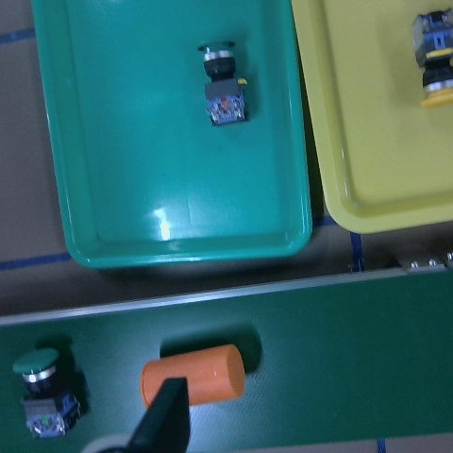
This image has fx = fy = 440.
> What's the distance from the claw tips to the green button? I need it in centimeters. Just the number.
34.2
